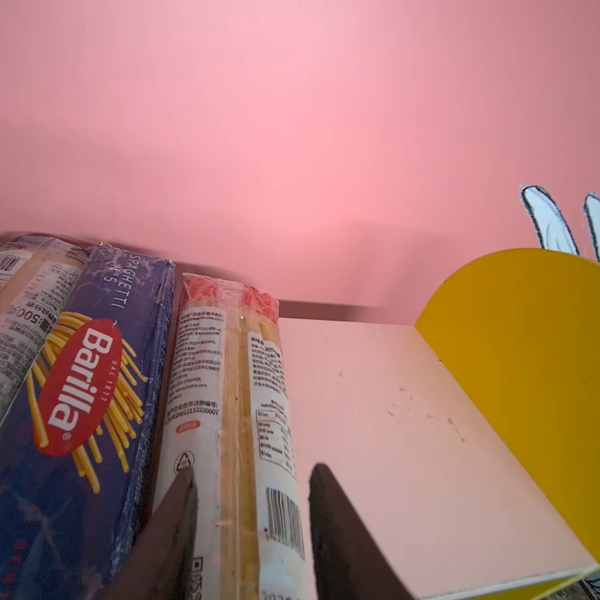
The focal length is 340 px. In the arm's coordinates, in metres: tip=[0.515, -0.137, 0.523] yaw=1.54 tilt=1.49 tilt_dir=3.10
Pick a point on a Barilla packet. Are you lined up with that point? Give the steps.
Barilla packet: at (38, 538)
Where the gripper would land, going straight down: (216, 572)
Gap right in the picture ≈ -0.065 m
Gap up in the picture ≈ 0.004 m
Picture right, in the arm's axes = (cos(yaw), sin(yaw)) = (cos(1.54), sin(1.54)) = (0.031, 1.000)
Picture up, in the arm's axes = (-sin(yaw), cos(yaw)) = (-1.000, 0.031)
Move = gap right × picture right + gap up × picture up = -0.065 × (0.031, 1.000) + 0.004 × (-1.000, 0.031) = (-0.006, -0.065) m
Goal = tip + move = (0.515, -0.137) + (-0.006, -0.065) = (0.509, -0.202) m
Distance to move = √((-0.006)² + (-0.065)²) = 0.065 m
Lined up (within 0.02 m)? 0.065 ≥ 0.02, so no
